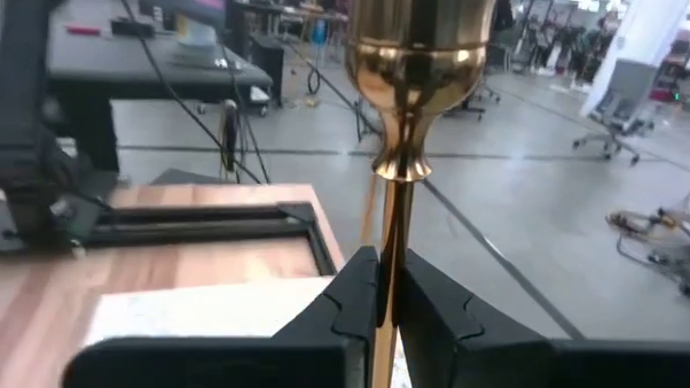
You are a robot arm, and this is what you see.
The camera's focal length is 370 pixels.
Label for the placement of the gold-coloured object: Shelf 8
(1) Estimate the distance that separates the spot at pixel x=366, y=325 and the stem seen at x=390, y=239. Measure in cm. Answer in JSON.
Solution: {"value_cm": 3.2}
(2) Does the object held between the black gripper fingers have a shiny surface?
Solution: Yes, the object held between the gripper fingers has a shiny surface.
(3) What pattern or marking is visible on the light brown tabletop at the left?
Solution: Wood-like stripes
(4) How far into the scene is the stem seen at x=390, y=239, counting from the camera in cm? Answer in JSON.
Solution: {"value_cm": 9.2}
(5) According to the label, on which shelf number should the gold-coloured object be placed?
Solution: The gold-coloured object should be placed on shelf 8.
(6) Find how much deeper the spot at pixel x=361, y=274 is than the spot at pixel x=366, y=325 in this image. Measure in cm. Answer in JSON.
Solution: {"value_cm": 2.1}
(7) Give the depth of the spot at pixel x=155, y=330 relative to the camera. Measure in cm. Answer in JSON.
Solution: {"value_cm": 25.5}
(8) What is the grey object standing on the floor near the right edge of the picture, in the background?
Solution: It is an office chair with a wheeled base.
